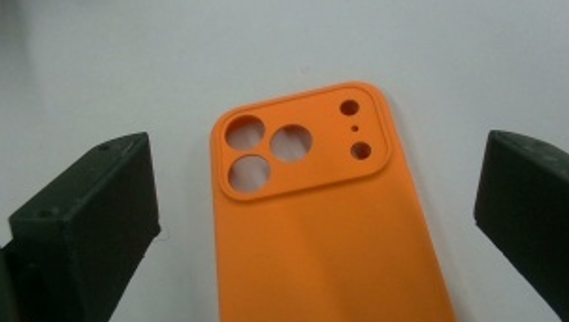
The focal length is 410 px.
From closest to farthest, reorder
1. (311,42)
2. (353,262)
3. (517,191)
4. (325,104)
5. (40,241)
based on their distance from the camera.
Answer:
(40,241)
(517,191)
(353,262)
(325,104)
(311,42)

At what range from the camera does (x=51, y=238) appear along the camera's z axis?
0.064 metres

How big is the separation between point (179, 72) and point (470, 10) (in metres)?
0.144

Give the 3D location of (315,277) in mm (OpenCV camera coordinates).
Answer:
(10, 39, 136)

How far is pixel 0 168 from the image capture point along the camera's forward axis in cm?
20.2

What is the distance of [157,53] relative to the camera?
218 millimetres

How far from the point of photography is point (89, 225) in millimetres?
69

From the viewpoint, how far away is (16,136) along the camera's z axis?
210 millimetres

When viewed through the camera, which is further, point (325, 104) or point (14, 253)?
point (325, 104)

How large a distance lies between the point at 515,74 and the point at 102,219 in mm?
169

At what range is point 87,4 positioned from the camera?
9.89 inches

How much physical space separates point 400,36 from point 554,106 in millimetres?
71

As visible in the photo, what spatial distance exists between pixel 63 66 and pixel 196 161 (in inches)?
4.35

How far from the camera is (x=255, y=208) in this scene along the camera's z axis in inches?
5.95

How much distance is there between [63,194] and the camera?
7.0 centimetres

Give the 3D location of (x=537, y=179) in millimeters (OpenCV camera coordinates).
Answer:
(50, 4, 80)

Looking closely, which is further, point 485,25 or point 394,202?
point 485,25

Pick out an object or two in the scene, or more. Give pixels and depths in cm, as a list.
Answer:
- case (332, 257): 13.8 cm
